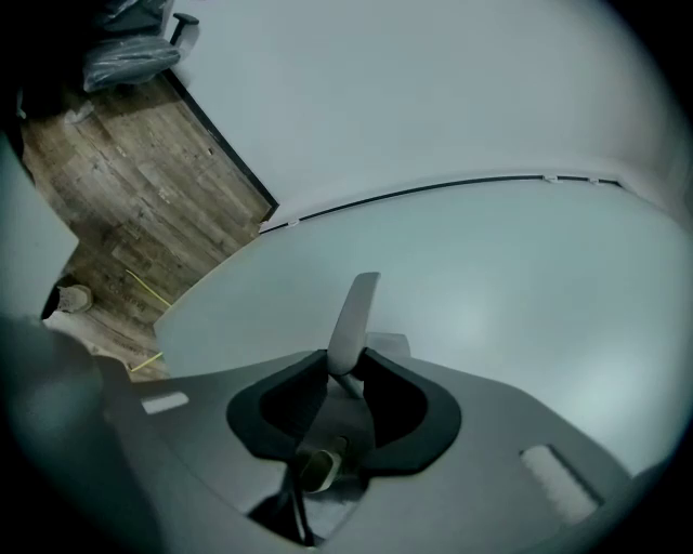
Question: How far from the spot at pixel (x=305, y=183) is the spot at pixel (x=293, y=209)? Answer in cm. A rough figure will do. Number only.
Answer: 17

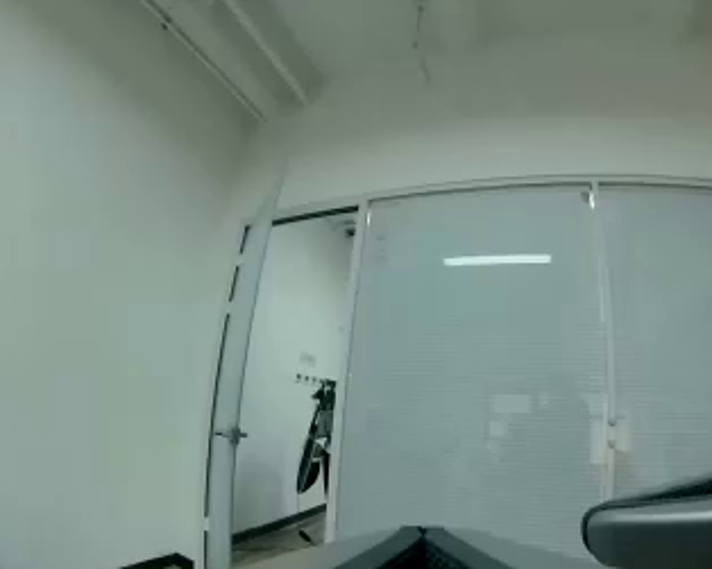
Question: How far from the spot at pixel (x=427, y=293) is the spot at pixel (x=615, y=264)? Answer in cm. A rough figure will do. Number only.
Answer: 85

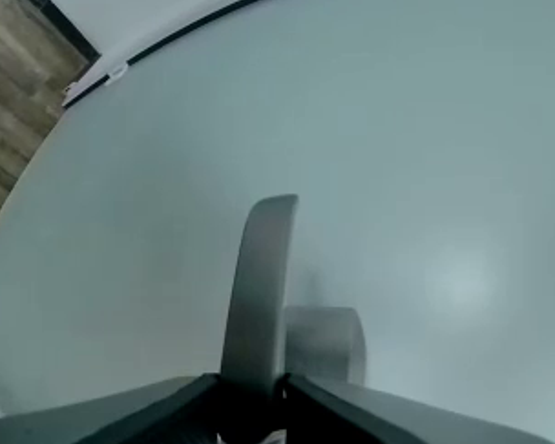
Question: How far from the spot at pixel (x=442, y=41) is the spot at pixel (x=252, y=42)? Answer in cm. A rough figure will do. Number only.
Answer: 29

